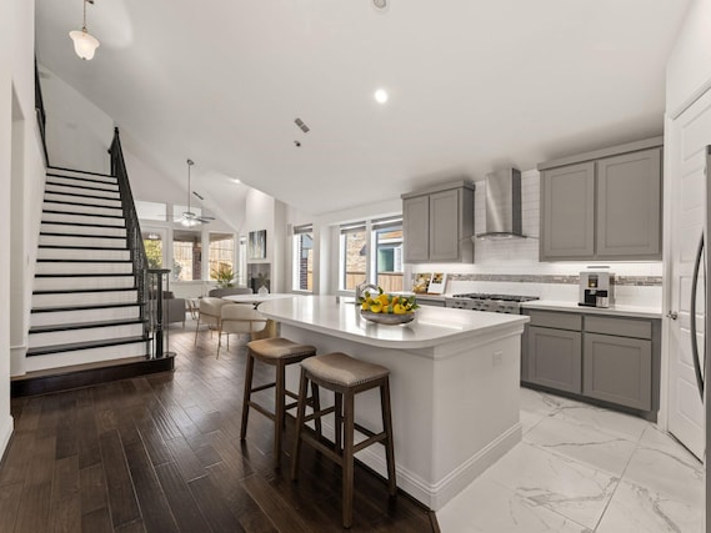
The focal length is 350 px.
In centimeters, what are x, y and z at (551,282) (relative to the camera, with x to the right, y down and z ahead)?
(216, 18, 381)

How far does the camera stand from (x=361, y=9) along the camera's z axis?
2833mm

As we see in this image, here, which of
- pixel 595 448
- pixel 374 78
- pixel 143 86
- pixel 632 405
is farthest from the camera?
pixel 143 86

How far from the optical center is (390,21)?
2834 mm

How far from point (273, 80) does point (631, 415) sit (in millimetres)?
4733

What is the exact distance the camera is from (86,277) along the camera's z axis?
4628 millimetres

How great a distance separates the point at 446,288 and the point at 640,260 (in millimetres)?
2240

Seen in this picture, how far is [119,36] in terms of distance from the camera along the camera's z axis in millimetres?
4433

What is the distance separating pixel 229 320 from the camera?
467cm

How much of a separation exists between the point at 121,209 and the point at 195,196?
3818 mm

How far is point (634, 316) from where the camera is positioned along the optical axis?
278 cm

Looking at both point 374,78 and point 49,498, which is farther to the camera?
point 374,78

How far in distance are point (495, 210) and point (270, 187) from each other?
4.17m

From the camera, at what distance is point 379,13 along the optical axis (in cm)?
280

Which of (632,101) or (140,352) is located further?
(140,352)

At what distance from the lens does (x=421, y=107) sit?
11.7 feet

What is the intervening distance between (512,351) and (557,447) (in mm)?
748

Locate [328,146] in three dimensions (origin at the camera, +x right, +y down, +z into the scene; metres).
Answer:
(-0.36, -1.61, 4.72)

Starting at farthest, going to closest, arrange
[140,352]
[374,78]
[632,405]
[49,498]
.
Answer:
[140,352] → [374,78] → [632,405] → [49,498]

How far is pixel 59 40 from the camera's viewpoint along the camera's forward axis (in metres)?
5.28

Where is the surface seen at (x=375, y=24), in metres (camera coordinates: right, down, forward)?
(0.17, -2.01, 2.90)

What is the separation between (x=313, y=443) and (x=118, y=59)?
5.78 metres

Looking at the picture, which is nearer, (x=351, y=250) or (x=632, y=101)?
(x=632, y=101)
